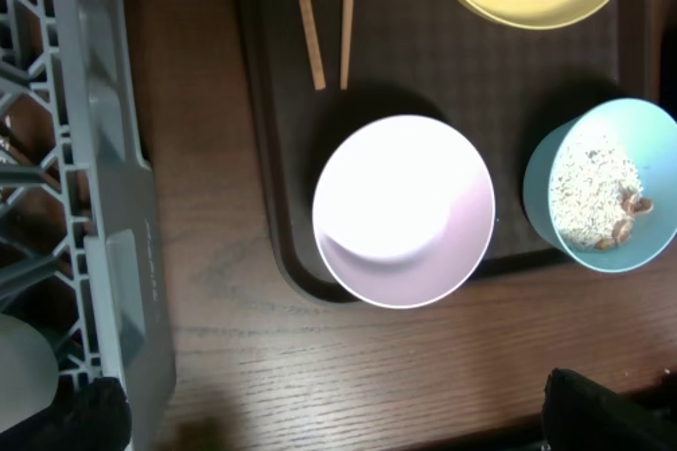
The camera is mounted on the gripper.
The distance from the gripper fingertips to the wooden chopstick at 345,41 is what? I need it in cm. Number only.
26.1
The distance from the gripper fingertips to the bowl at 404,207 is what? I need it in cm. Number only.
23.2
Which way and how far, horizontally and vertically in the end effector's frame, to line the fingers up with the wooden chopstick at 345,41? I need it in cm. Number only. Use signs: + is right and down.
1.2, -6.5
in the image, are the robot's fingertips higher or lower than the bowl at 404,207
lower
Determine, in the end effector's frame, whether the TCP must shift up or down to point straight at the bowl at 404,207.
down
